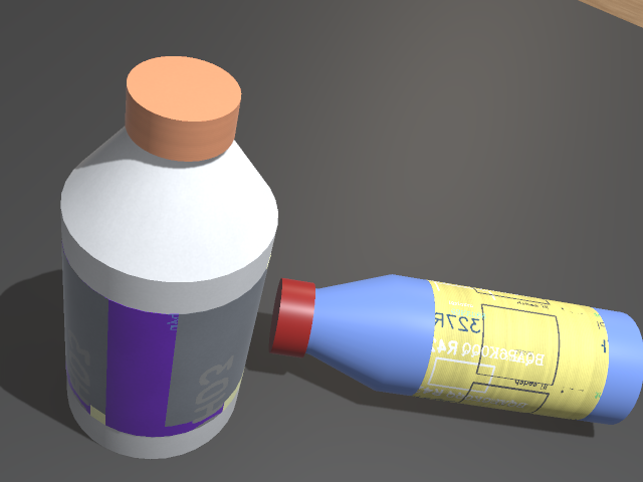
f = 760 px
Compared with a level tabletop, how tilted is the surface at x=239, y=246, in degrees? 55 degrees
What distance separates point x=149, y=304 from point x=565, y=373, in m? 0.165 m
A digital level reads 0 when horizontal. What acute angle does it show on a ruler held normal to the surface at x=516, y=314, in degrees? 88 degrees
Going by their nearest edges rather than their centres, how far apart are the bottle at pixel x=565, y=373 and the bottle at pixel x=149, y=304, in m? 0.010 m
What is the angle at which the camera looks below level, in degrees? 43 degrees
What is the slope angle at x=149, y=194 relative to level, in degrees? 55 degrees
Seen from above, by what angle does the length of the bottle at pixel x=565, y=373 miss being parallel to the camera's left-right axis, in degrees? 1 degree
